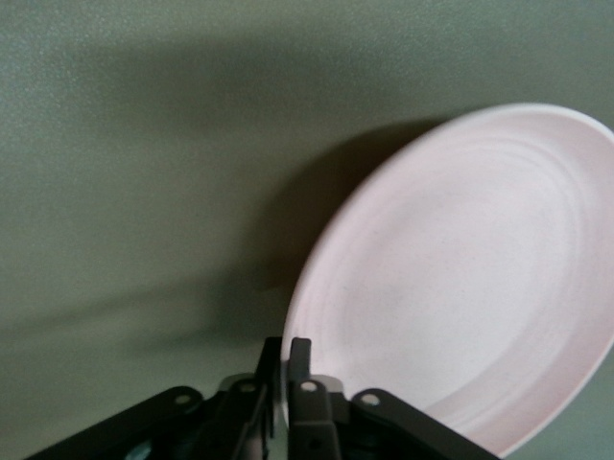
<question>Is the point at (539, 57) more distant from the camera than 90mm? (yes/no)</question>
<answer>Yes.</answer>
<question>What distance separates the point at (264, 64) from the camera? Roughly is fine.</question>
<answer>13cm.</answer>
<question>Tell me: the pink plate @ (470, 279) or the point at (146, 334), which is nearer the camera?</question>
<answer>The point at (146, 334).</answer>
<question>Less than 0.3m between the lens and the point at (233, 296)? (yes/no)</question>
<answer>Yes.</answer>
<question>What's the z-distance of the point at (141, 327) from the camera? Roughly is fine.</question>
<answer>15cm.</answer>
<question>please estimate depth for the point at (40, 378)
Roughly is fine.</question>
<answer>15cm.</answer>
